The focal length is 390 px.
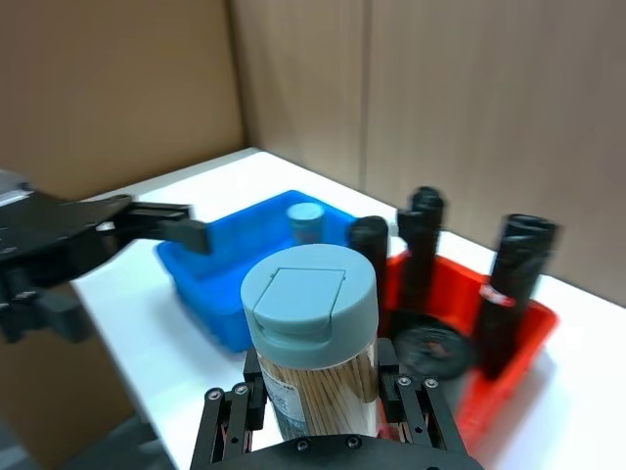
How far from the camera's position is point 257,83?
0.85 meters

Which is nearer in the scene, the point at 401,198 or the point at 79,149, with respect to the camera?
the point at 401,198

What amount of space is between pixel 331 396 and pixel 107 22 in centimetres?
79.3

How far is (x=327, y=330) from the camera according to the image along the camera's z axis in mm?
111

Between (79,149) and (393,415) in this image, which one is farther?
(79,149)

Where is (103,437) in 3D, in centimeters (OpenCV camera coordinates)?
(-54.7, 53.0, 100.2)

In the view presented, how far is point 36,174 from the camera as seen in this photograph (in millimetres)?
695

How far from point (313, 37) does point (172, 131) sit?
0.37 meters

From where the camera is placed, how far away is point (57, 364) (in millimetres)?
836

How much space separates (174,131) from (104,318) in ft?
1.59

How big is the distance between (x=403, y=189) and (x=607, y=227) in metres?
0.29

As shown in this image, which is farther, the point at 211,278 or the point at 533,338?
the point at 211,278

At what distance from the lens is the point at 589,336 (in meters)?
0.44

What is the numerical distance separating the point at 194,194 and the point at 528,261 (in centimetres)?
61.6

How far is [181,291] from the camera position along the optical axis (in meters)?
0.48

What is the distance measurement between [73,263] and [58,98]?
62.5 cm

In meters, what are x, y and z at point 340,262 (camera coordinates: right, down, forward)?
(0.010, 0.009, 0.133)

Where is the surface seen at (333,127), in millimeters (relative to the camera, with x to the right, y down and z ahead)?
(41, -204, 730)

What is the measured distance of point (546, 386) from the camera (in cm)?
38.6

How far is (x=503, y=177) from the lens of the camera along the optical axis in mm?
521

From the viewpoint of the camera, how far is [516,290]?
0.34m

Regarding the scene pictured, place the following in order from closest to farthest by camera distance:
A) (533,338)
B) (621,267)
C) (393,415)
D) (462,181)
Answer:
(393,415) → (533,338) → (621,267) → (462,181)

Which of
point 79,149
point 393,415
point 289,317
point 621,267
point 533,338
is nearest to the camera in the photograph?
point 289,317
